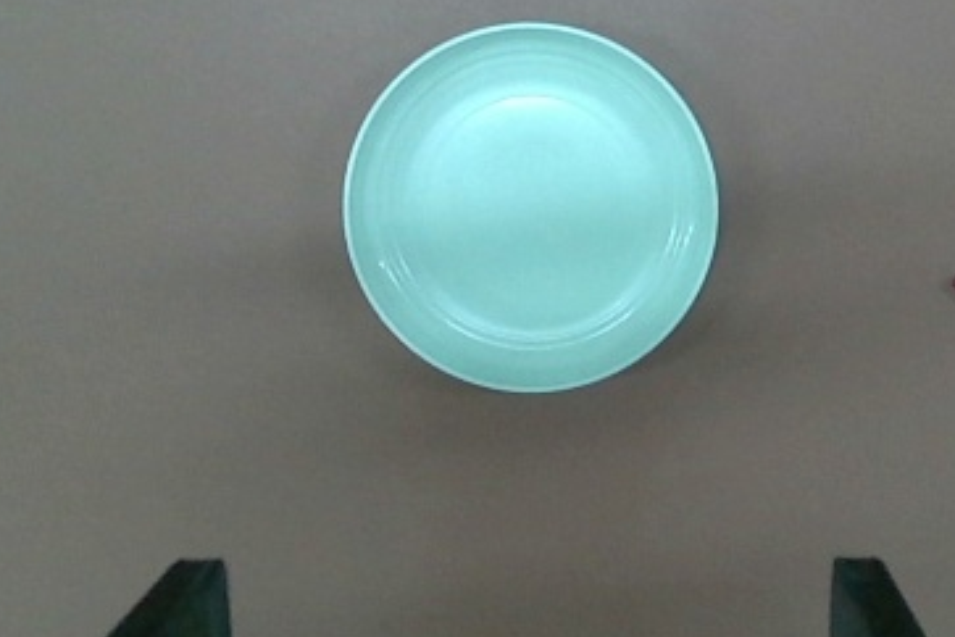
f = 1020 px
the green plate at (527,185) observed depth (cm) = 55.6
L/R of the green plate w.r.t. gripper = left
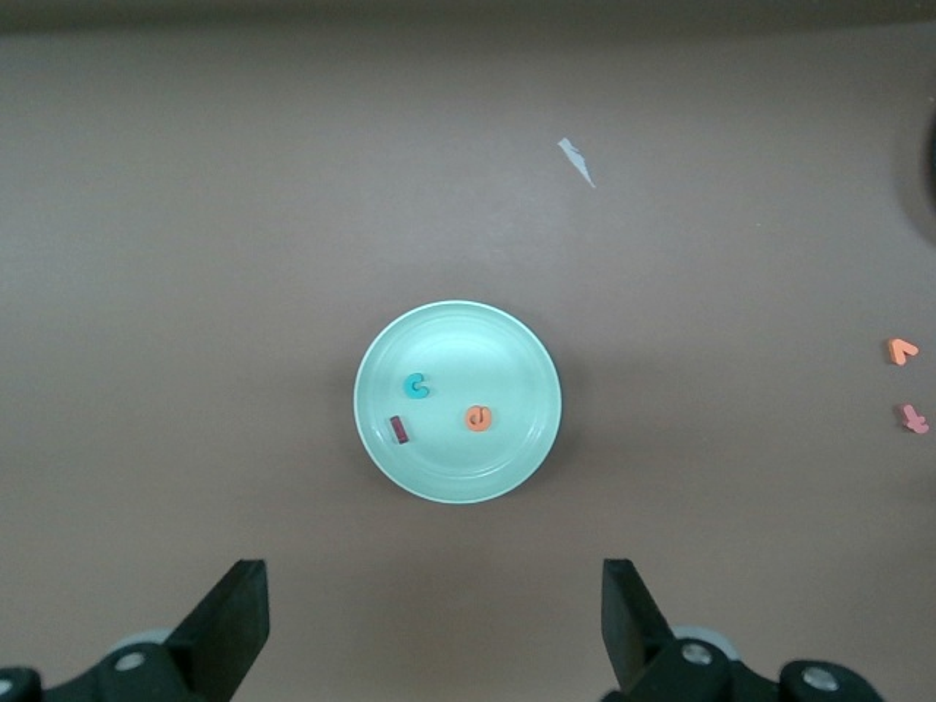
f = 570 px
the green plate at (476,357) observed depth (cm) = 55.3
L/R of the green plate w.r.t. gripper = right
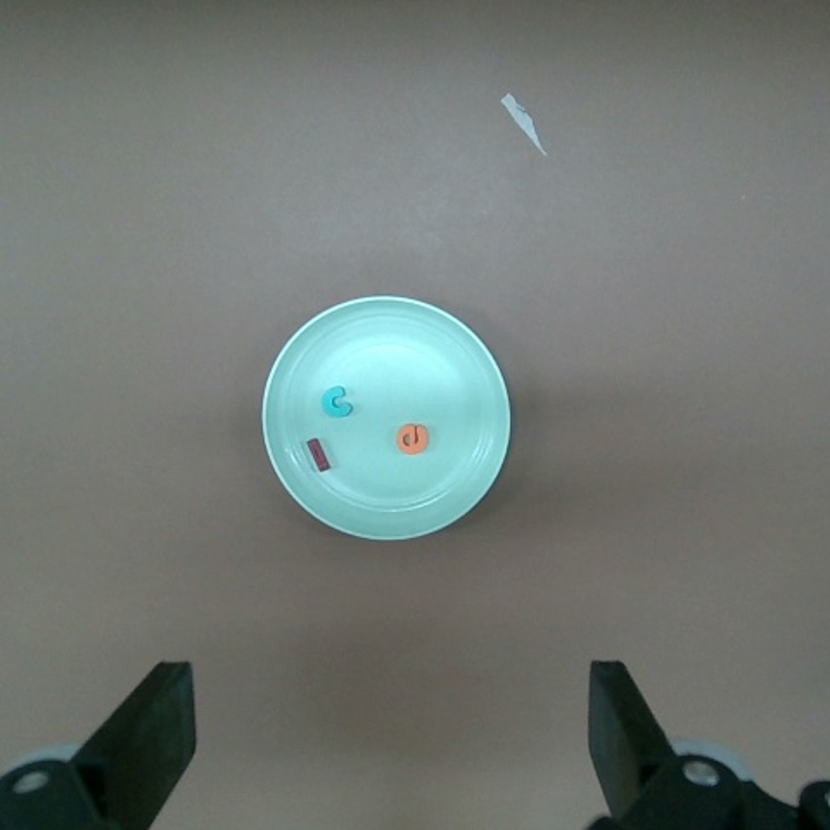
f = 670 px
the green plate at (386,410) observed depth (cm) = 55.3
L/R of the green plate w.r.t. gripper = left
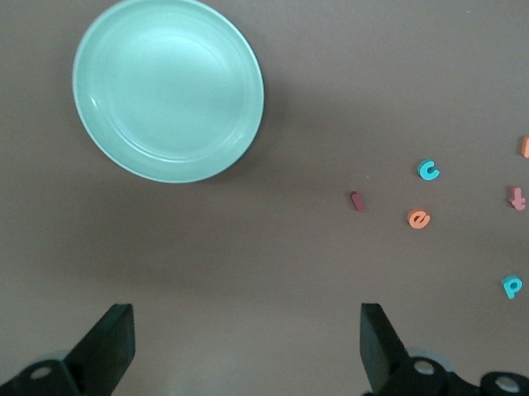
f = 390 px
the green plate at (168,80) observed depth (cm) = 41.6
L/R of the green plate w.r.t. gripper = left
